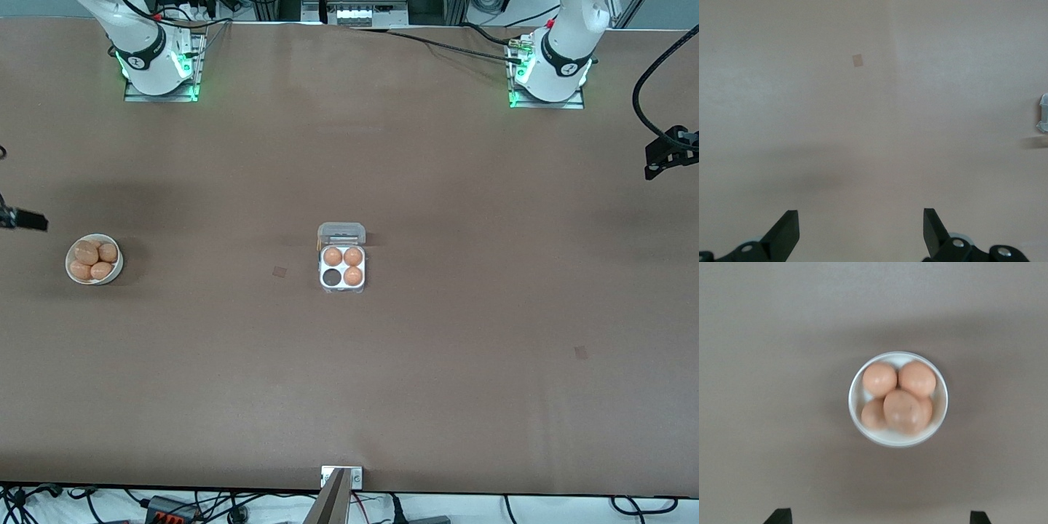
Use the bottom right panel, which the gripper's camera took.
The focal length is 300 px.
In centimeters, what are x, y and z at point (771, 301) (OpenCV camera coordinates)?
(-12.2, -11.0, 38.1)

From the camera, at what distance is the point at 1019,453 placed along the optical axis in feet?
1.376

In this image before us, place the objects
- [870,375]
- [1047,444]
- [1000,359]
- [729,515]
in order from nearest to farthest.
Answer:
[870,375] → [1000,359] → [1047,444] → [729,515]

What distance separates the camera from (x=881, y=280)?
0.363m

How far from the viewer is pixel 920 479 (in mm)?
446

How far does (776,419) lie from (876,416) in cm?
15.4

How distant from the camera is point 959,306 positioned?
1.194ft

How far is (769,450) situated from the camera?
44.8cm

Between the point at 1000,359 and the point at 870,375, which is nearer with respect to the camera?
the point at 870,375

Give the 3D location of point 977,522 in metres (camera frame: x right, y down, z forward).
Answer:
(0.046, 0.057, 0.126)

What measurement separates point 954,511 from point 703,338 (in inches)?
17.00

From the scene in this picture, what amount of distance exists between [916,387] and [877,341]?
0.272ft

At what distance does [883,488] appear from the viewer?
0.455 meters

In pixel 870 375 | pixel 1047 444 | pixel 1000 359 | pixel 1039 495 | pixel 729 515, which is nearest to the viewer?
pixel 870 375

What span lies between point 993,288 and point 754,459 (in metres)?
0.400

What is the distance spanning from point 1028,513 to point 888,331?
0.360 m

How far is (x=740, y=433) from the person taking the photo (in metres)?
0.443

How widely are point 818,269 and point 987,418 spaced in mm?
288

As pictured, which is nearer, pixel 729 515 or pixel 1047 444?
pixel 1047 444

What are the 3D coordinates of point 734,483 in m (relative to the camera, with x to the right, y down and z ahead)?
(-0.209, 0.137, 0.471)

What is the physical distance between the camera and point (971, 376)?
39.0 cm

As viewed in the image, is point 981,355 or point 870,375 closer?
point 870,375

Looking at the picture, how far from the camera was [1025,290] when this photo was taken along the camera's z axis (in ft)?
1.153
